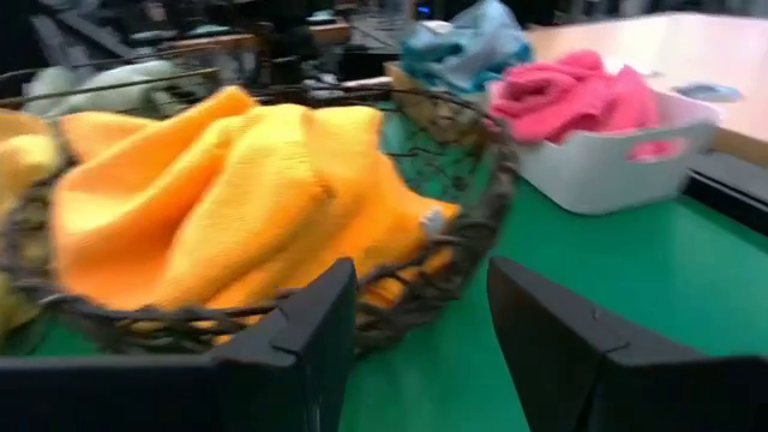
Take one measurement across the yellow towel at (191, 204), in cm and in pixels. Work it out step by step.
Real size ≈ 21.5 cm
Edge pixels: (52, 228), (395, 169)
Size in the image = √((395 - 52)² + (228 - 169)²) = 348 px
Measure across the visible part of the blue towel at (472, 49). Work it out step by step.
Real size ≈ 17.4 cm
Edge pixels: (409, 73), (521, 31)
Size in the image = √((521 - 409)² + (73 - 31)²) = 120 px
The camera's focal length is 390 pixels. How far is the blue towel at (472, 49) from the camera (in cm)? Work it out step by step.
Depth = focal length × real size / size in the image = 390 × 17.4 / 120 = 56.5 cm
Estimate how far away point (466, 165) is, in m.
0.332
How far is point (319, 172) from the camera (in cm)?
20.1
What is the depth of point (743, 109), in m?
0.493
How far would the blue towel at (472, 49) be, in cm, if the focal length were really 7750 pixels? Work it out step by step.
Depth = focal length × real size / size in the image = 7750 × 17.4 / 120 = 1123.8 cm
